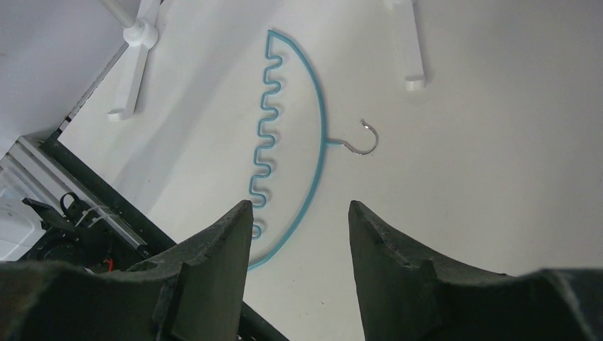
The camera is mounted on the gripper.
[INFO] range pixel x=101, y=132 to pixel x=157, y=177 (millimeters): 162
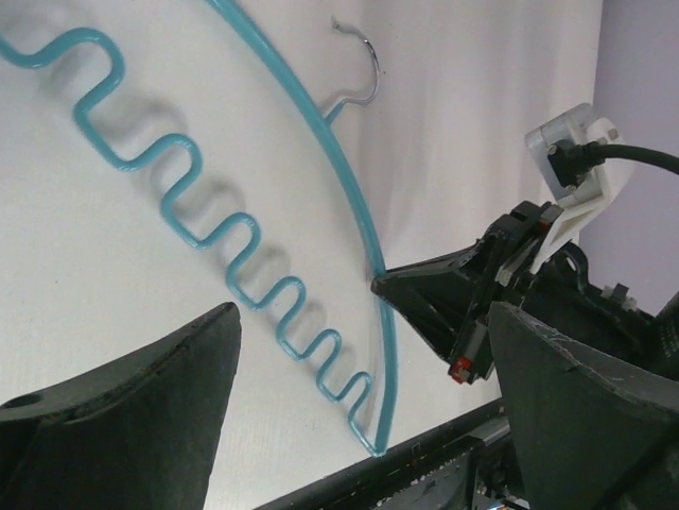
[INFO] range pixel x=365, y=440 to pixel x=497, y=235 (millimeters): 198
